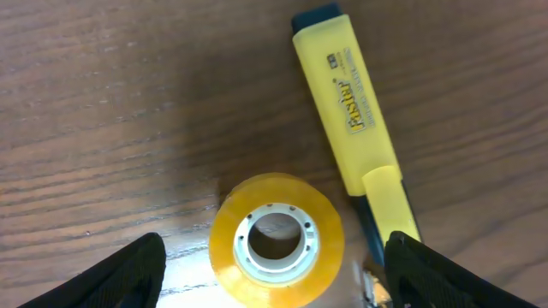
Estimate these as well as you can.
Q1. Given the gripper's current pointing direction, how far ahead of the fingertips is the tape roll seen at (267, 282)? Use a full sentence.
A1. In the pointing direction, the distance still to close between the jaws and the tape roll seen at (267, 282) is 0.4 in.

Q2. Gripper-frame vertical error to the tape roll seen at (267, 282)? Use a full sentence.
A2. In the gripper's frame, the vertical correction needed to align with the tape roll seen at (267, 282) is 1.0 in down.

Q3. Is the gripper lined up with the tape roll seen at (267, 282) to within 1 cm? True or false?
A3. False

